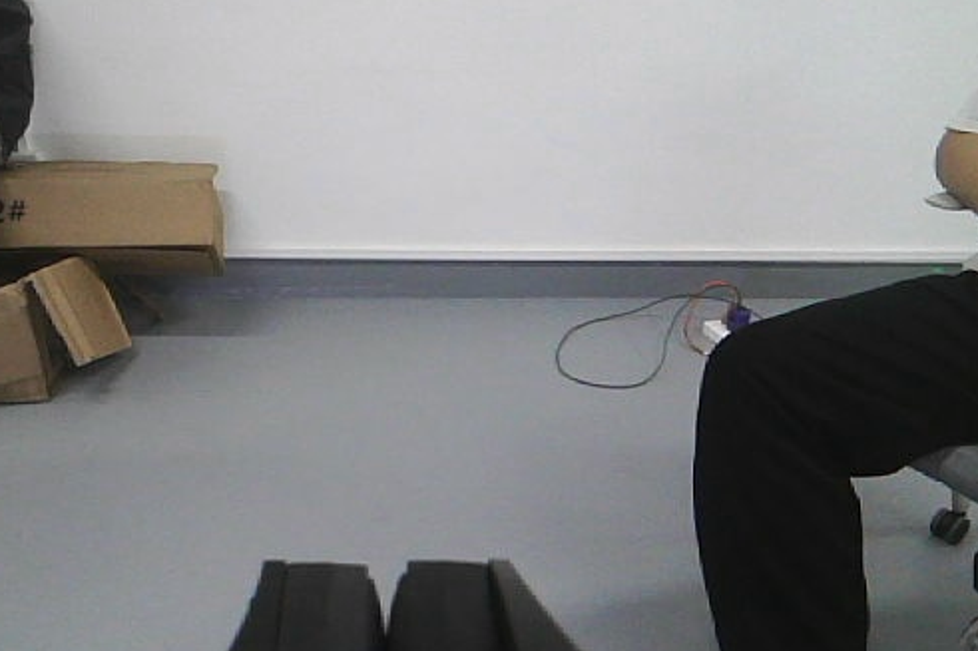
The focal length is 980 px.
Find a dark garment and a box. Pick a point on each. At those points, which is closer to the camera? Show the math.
Dark garment: at (831, 393), depth ≈ 108.7 cm
Box: at (136, 216), depth ≈ 209.9 cm
Depths: 108.7 < 209.9
Closer: dark garment
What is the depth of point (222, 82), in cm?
224.5
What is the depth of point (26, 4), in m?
2.014
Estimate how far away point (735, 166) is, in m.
2.366
